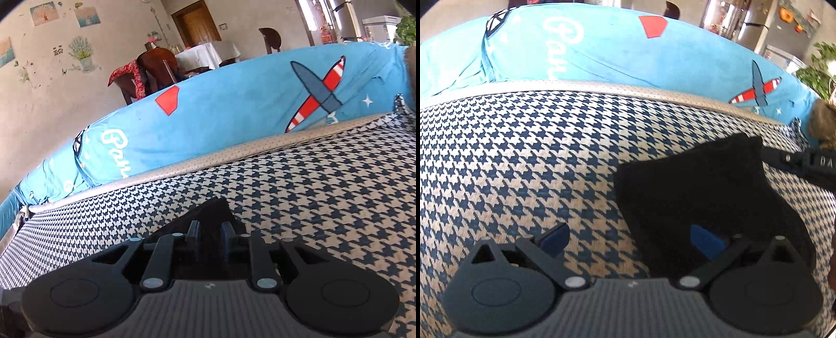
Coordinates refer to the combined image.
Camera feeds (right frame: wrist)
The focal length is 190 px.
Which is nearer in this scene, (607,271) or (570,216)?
(607,271)

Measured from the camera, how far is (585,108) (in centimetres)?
28.3

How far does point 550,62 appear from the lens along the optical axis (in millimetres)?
300

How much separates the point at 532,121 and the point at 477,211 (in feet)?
0.497

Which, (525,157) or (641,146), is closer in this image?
(525,157)

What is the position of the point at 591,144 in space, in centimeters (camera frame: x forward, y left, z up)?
(23.8, 5.2, 4.4)

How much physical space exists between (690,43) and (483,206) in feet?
1.469

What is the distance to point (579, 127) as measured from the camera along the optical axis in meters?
0.253

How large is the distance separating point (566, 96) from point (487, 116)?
0.143 m

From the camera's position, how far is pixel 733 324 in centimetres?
3.8

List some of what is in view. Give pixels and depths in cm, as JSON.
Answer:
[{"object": "black garment", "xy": [693, 187], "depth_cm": 18.1}, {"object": "navy-and-cream houndstooth cushion", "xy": [524, 156], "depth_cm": 20.8}]

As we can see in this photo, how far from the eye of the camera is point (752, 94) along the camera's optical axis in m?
0.393

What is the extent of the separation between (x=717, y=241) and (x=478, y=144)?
0.293 meters

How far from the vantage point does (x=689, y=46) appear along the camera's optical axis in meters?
0.321

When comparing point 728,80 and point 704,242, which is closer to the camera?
point 704,242

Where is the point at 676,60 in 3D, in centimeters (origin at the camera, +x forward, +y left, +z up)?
(33.7, -8.9, 24.4)

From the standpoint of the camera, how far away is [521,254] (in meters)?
0.075

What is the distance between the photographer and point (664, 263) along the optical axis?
0.150m
